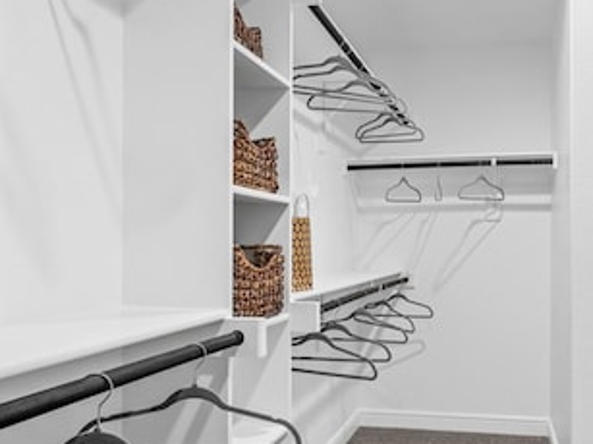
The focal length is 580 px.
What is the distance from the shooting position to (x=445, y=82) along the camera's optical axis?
148 inches

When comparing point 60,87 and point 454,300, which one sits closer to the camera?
point 60,87

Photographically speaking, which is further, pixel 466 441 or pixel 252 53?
pixel 466 441

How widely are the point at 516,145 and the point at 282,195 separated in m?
2.38

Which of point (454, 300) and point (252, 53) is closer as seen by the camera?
point (252, 53)

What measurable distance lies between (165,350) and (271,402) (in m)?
0.45

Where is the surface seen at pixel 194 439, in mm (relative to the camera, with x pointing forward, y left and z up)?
(1464, 235, -525)

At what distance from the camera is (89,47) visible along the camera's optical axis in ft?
4.81

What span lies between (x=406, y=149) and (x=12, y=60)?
9.26ft

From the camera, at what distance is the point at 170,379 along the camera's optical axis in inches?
58.8

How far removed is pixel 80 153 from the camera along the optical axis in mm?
1422

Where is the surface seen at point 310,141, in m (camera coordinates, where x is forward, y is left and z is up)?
(3.05, -0.09, 0.41)

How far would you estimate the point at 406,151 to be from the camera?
3.79m

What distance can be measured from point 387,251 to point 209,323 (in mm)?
2528

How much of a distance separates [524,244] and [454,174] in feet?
2.06

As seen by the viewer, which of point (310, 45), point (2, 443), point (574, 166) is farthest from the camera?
point (310, 45)

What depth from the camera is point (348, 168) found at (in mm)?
3610

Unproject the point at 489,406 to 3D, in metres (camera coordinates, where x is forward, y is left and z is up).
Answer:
(3.52, -1.23, -1.18)

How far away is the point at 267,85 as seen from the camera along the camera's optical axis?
1741mm

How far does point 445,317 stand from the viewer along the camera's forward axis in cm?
366

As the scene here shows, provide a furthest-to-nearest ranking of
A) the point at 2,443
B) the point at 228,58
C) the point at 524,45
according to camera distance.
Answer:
the point at 524,45 → the point at 228,58 → the point at 2,443

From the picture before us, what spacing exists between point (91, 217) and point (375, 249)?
8.42 ft

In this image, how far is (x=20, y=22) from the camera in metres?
1.29
